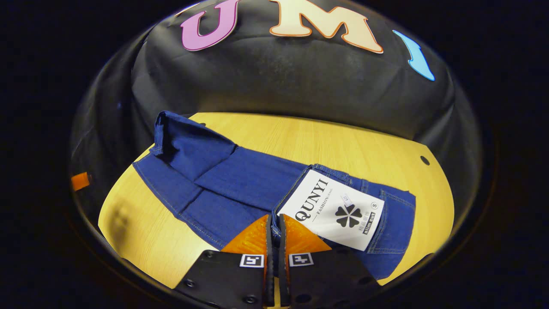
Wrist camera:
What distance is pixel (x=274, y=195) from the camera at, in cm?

21.9

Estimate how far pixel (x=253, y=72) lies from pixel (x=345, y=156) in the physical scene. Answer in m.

0.417

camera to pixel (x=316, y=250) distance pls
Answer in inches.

2.8

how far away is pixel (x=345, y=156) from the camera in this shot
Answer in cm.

30.8

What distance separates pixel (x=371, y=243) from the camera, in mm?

105

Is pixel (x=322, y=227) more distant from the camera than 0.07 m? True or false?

true

